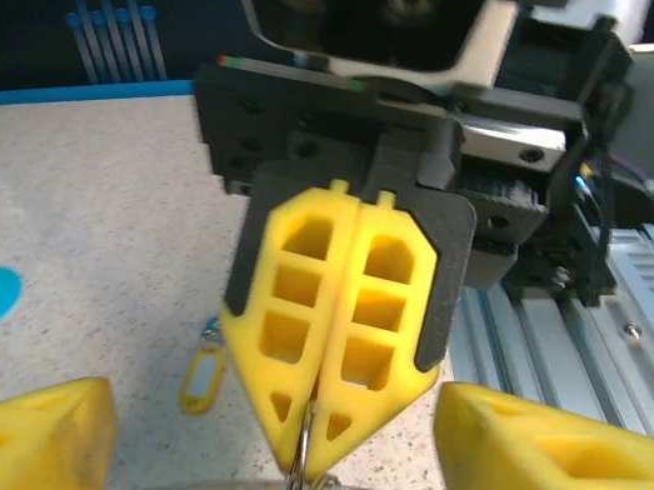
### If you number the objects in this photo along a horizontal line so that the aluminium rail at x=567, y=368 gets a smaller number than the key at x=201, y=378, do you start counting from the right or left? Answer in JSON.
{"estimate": "right"}

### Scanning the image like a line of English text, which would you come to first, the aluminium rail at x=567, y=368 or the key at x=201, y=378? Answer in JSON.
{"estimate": "the key"}

